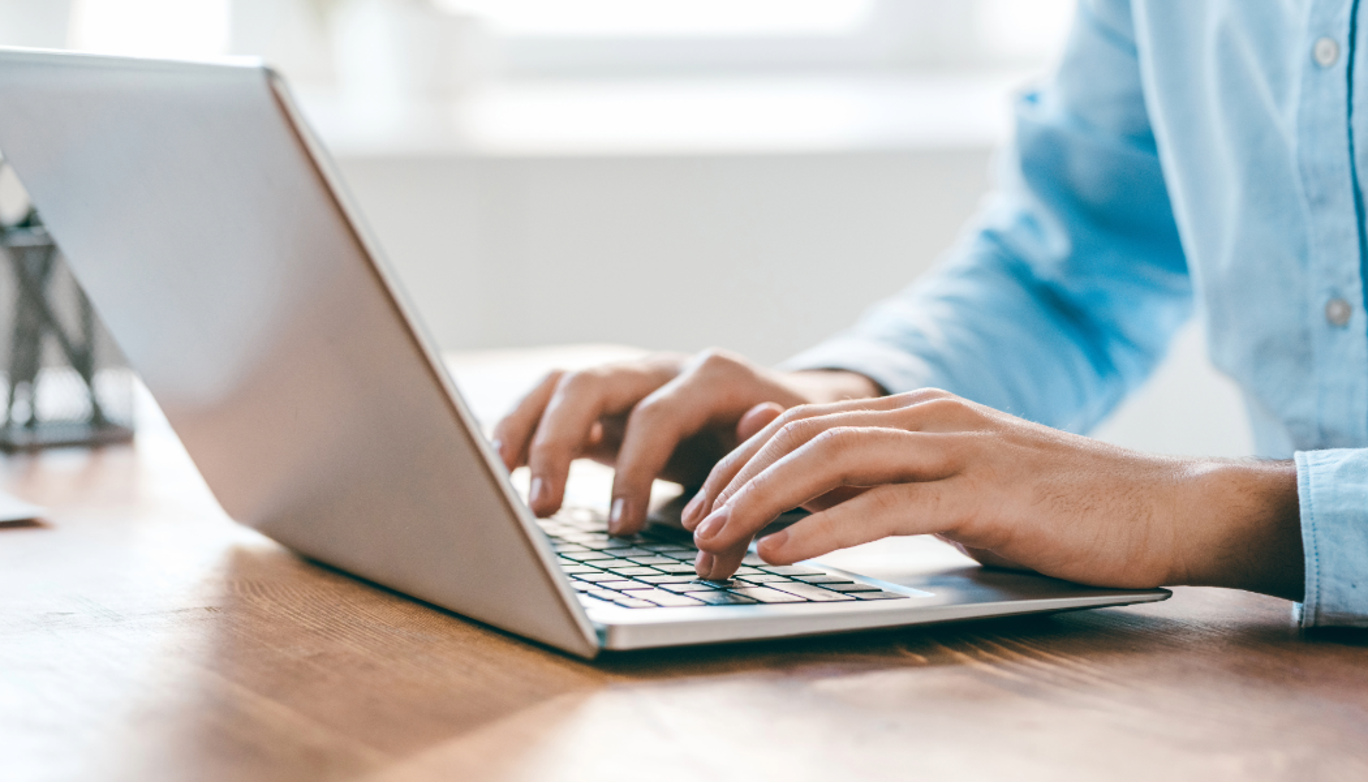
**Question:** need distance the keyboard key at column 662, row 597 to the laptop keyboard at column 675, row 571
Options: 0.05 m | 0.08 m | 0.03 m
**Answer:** 0.05 m

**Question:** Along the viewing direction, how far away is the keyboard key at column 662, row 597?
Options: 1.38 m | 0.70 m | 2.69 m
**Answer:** 0.70 m

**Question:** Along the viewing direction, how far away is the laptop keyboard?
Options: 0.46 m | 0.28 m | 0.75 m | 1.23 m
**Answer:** 0.75 m

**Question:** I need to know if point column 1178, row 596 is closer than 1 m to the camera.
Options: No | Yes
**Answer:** Yes

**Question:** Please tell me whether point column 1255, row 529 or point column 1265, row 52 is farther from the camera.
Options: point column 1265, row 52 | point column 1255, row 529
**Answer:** point column 1265, row 52

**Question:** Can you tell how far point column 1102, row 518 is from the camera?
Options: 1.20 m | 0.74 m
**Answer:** 0.74 m

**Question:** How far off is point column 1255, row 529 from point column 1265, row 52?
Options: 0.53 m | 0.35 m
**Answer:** 0.35 m

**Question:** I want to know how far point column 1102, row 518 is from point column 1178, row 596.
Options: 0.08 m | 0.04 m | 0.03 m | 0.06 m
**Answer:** 0.06 m

